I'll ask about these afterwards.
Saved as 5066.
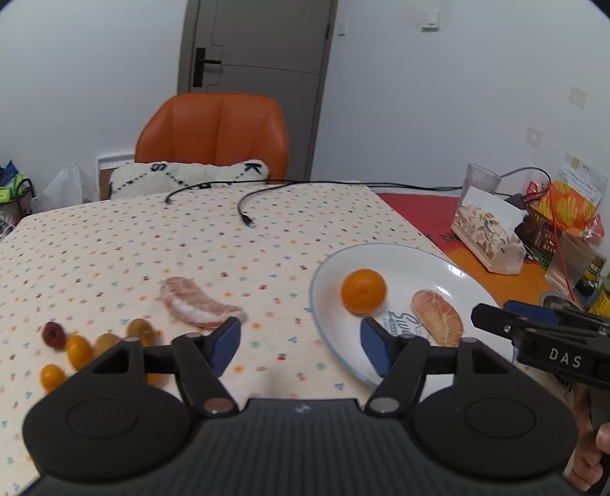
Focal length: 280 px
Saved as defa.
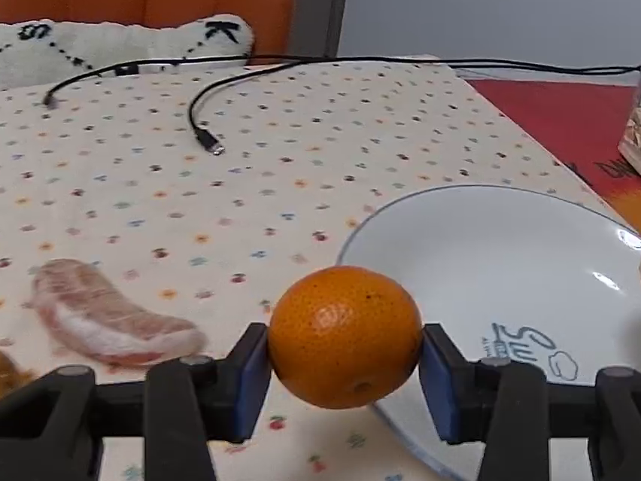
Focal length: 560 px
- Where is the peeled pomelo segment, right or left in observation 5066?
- right
